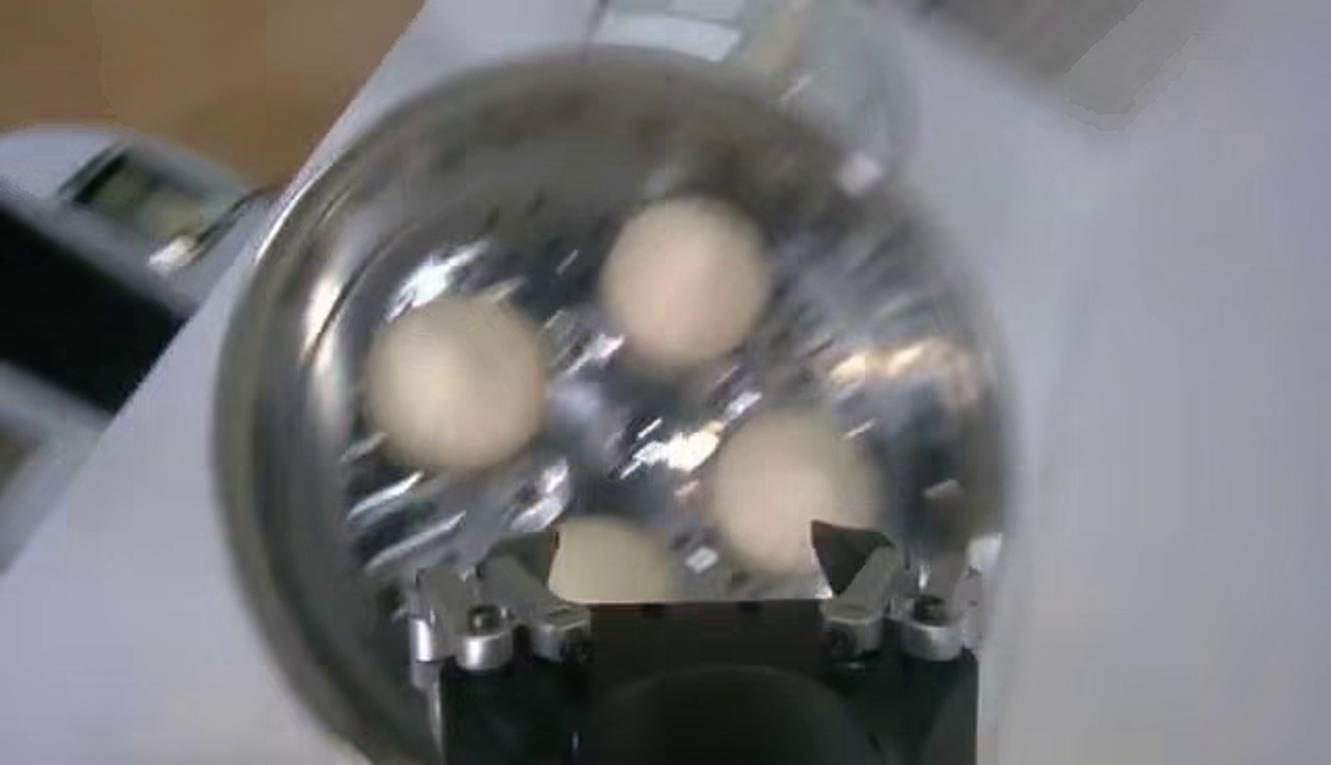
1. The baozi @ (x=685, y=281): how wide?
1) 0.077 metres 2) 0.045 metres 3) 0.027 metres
1) 0.077 metres
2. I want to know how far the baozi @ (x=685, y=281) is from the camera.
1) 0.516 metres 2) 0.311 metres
2) 0.311 metres
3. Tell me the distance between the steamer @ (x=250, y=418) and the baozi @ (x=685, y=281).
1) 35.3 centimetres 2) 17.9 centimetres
2) 17.9 centimetres
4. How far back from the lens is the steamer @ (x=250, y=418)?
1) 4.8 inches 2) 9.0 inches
2) 9.0 inches
